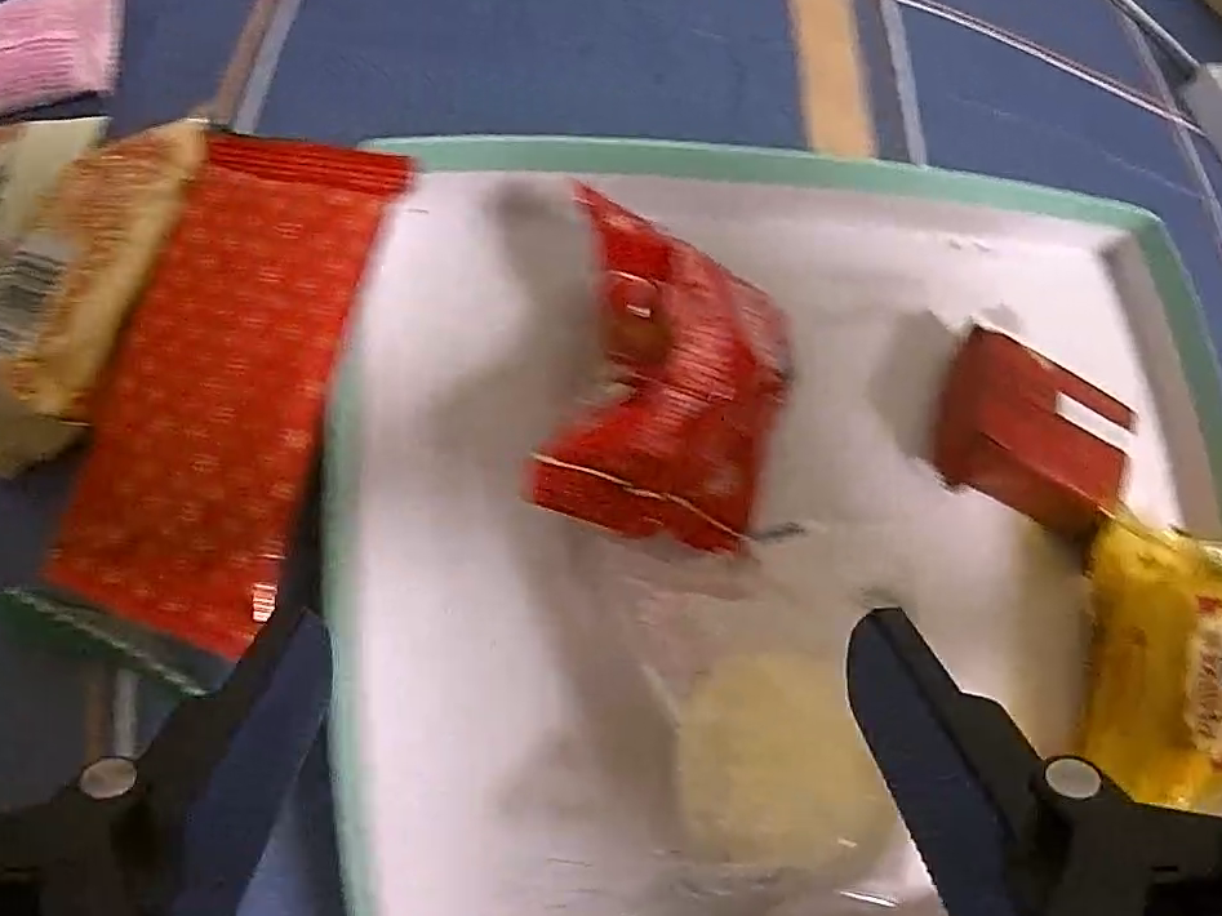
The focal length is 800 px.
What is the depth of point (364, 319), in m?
0.21
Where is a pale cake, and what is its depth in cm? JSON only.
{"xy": [769, 763], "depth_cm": 14.7}
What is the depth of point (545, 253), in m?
0.23
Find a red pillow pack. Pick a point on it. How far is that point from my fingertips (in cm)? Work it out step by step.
Where the fingertips would meet: at (583, 616), depth ≈ 13.1 cm
Red pillow pack: at (666, 388), depth ≈ 16.7 cm
Forward = object depth − fingertip depth = 16.7 − 13.1 = 3.6 cm
Right of the fingertips ≈ 1.7 cm
Down from the fingertips ≈ -3.9 cm
Total distance = √(forward² + right² + down²) = √(3.6² + 1.7² + (-3.9)²) = 5.6 cm
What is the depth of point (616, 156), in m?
0.21
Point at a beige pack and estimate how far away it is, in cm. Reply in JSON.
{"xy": [85, 298], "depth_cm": 16.4}
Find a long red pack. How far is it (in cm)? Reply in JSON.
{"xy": [214, 401], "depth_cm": 16.3}
